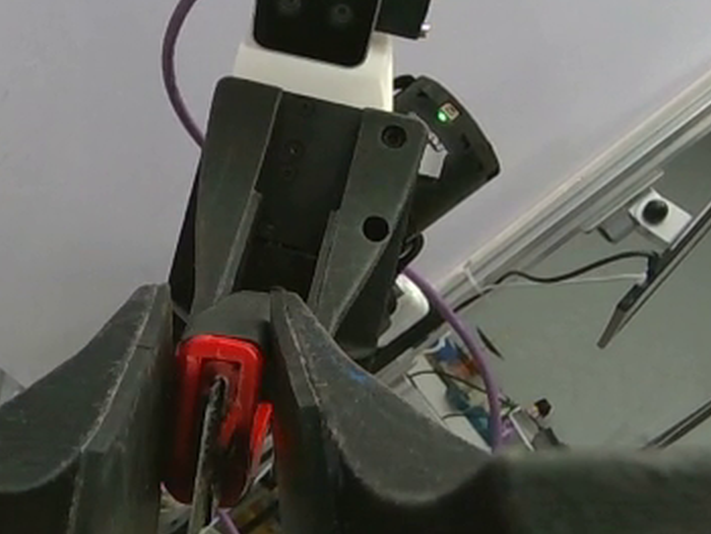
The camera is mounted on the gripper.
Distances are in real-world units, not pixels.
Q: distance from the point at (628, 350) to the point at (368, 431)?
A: about 351.7 centimetres
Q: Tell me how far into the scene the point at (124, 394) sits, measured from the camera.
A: about 9.1 centimetres
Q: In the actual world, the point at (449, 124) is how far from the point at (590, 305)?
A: about 339.4 centimetres
